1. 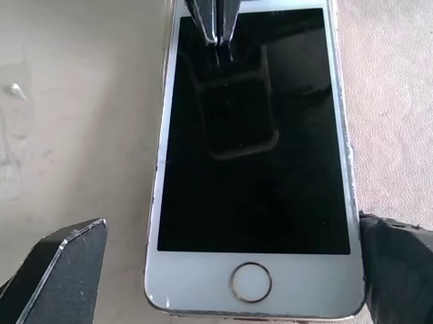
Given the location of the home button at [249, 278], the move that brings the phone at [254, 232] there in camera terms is 0.2 centimeters to the left, 1.2 centimeters down and 0.5 centimeters back.
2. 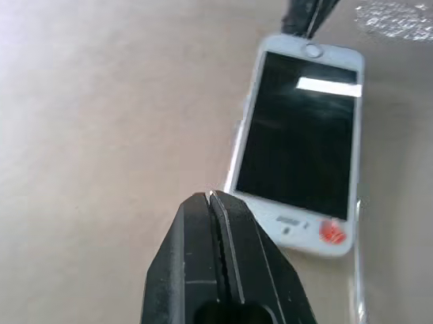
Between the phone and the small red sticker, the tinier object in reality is the small red sticker.
